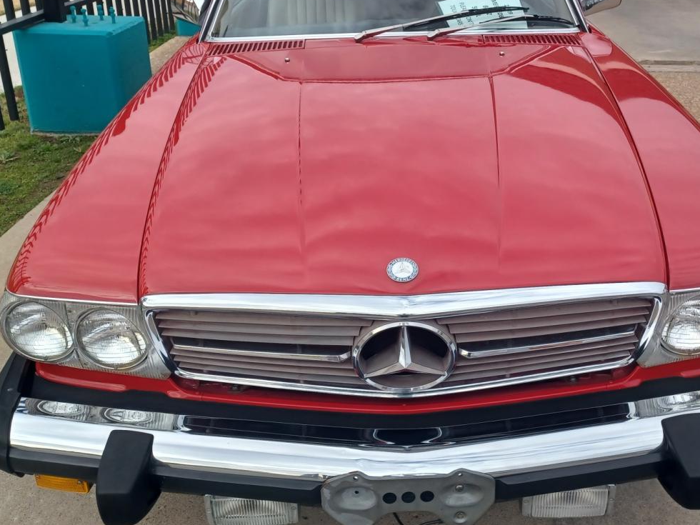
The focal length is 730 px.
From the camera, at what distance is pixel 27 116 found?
6.09m

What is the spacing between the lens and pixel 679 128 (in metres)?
2.22

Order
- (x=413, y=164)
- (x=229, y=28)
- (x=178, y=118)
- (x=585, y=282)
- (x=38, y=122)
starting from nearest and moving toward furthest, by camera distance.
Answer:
1. (x=585, y=282)
2. (x=413, y=164)
3. (x=178, y=118)
4. (x=229, y=28)
5. (x=38, y=122)

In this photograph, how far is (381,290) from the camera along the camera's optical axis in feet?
5.45

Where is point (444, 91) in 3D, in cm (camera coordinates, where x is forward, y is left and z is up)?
(234, -31, 56)

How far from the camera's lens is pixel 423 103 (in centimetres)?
227

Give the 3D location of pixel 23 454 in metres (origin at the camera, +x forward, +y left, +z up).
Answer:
(1.86, 0.78, -0.46)

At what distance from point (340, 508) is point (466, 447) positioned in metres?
0.33

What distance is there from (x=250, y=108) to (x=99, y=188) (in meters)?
0.54

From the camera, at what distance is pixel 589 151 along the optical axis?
2.04 meters

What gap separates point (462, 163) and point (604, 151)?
43 cm

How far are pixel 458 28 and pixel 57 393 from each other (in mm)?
1911

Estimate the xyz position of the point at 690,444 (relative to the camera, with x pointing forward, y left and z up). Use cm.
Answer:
(171, -80, -43)

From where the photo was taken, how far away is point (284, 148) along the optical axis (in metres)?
2.11

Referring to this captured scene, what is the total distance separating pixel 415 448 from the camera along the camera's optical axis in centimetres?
173

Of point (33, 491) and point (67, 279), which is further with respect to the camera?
point (33, 491)

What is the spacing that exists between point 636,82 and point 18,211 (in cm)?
360

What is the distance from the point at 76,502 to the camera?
2453 mm

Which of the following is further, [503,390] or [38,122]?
[38,122]

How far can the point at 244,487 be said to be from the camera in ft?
5.81

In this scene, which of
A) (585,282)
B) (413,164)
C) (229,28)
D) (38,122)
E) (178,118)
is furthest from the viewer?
(38,122)

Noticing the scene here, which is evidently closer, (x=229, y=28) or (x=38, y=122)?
(x=229, y=28)

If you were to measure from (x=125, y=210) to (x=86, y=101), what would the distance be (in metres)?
3.92
